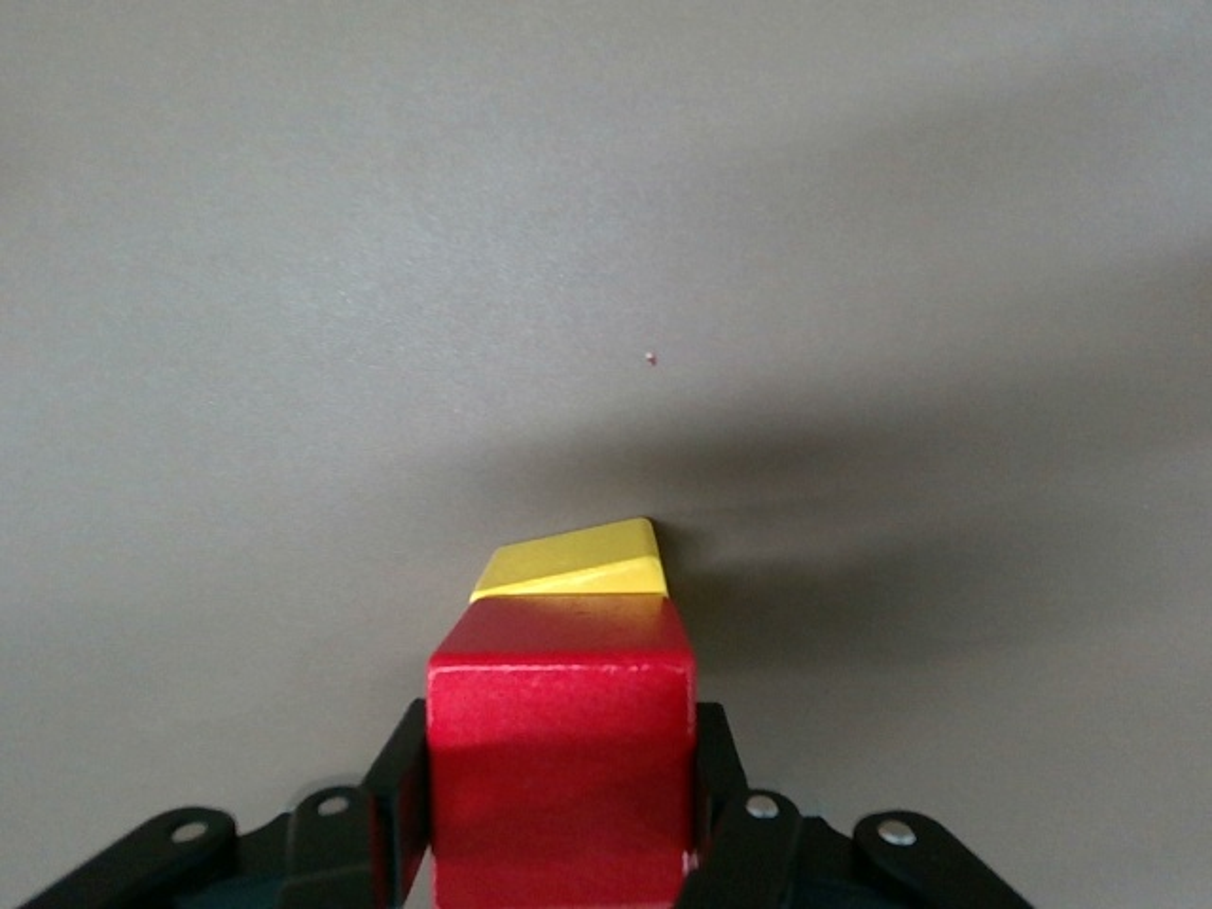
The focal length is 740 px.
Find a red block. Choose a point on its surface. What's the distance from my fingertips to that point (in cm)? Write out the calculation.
Where the fingertips would meet: at (565, 740), depth ≈ 16.4 cm
Red block: at (561, 695), depth ≈ 13.0 cm
Ahead = object depth - fingertip depth = 13.0 - 16.4 = -3.4 cm
Right of the fingertips ≈ 0.1 cm
Down from the fingertips ≈ -2.1 cm
Total distance = √(ahead² + right² + down²) = √((-3.4)² + 0.1² + (-2.1)²) = 4.0 cm
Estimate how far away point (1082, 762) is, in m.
0.246
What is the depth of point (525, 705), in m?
0.131
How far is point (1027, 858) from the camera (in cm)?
25.1
